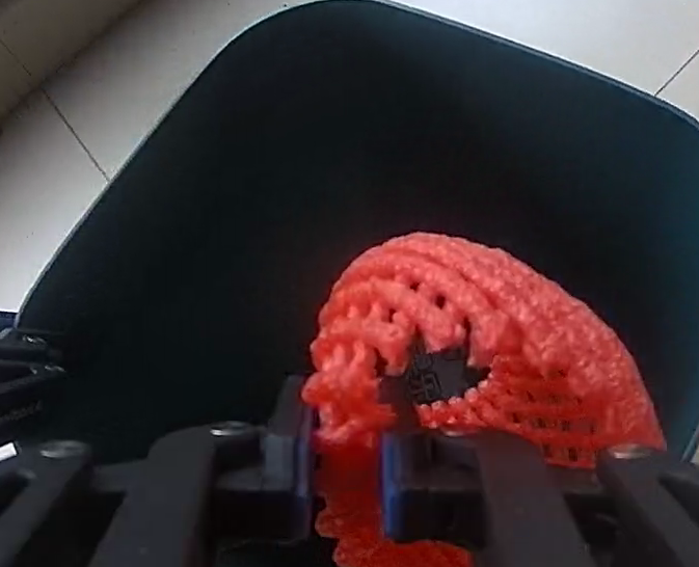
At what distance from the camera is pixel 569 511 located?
3.14 inches

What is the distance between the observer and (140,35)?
23.53 inches

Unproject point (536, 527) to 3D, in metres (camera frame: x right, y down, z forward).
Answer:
(0.019, 0.026, 0.077)

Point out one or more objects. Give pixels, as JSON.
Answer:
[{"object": "orange foam fruit net", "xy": [498, 349]}]

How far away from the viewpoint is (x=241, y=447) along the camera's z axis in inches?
4.14

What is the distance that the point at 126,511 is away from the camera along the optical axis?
8.0 cm

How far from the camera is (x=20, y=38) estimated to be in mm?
574

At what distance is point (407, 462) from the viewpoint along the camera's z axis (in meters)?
0.104

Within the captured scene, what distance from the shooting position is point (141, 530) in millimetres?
75

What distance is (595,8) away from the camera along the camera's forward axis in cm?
52.3
